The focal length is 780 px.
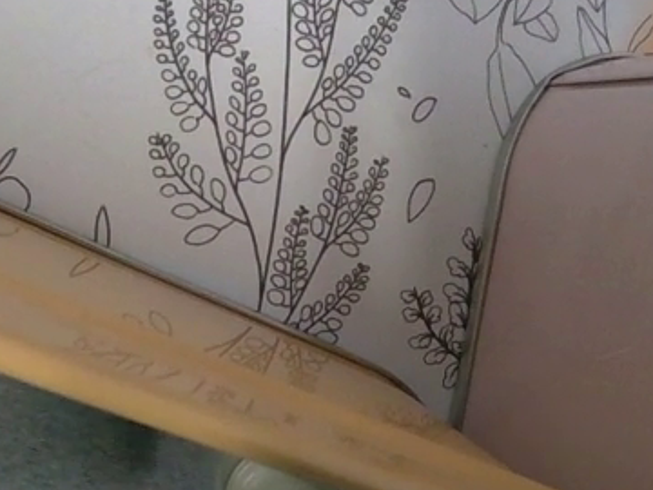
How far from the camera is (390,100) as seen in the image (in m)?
0.11

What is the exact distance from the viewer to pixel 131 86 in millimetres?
101

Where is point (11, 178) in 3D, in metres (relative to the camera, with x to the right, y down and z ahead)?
(-0.040, -0.008, 0.097)

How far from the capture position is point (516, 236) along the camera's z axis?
115 millimetres

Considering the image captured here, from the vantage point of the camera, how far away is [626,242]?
0.10 m

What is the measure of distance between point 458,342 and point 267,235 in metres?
0.04

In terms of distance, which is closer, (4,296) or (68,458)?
(4,296)

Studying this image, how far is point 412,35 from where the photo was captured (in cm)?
11.3

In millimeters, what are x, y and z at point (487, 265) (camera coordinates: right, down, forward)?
(24, 3, 121)

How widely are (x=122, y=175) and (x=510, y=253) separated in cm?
5.7

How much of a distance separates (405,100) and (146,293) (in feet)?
0.16

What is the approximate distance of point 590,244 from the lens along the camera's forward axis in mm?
100

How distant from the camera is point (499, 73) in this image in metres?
0.12

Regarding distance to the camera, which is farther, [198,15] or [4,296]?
[198,15]

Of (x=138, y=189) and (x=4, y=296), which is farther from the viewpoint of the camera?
(x=138, y=189)

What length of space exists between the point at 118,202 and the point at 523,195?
0.06 metres

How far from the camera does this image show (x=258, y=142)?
4.23 inches

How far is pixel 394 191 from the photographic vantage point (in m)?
0.12

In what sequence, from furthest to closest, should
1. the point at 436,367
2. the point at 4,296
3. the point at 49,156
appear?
the point at 436,367, the point at 49,156, the point at 4,296

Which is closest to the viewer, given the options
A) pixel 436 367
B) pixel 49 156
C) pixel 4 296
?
pixel 4 296

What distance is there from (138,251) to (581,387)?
2.33 inches

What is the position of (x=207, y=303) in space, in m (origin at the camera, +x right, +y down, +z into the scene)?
(-0.016, 0.008, 0.105)

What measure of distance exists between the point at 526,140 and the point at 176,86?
0.171ft
